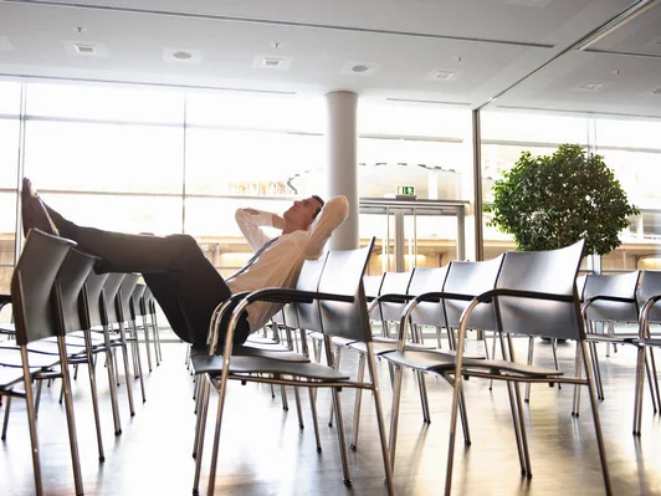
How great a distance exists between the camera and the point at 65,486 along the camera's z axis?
1.97 m

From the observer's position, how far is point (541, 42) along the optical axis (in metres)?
6.70

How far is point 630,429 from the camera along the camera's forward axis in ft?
9.60

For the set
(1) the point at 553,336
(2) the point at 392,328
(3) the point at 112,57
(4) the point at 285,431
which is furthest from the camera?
(2) the point at 392,328

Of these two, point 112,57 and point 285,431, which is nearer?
point 285,431

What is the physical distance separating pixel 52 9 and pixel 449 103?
5.30 m

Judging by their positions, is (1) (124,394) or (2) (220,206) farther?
(2) (220,206)

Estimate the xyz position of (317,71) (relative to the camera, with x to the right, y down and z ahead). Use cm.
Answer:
(-16, -210, 737)

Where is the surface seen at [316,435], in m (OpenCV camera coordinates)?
(-0.06, 0.75, 2.47)

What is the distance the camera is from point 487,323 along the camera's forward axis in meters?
2.79

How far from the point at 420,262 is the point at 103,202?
15.2ft

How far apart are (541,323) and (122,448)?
1.70 metres

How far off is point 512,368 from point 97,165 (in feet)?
25.3

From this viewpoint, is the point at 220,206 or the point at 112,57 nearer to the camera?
the point at 112,57

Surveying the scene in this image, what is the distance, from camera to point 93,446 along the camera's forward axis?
2516 millimetres

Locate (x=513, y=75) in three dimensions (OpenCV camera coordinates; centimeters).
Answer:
(228, -215, 776)

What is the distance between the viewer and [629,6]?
5914 mm

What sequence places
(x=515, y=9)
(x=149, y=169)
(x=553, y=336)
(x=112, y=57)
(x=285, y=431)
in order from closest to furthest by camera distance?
1. (x=553, y=336)
2. (x=285, y=431)
3. (x=515, y=9)
4. (x=112, y=57)
5. (x=149, y=169)

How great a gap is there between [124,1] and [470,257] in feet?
19.4

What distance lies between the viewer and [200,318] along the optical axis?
2364 millimetres

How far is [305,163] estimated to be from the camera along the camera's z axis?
29.8 ft

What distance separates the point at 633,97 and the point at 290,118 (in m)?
4.47

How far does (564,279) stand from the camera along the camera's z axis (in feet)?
6.77
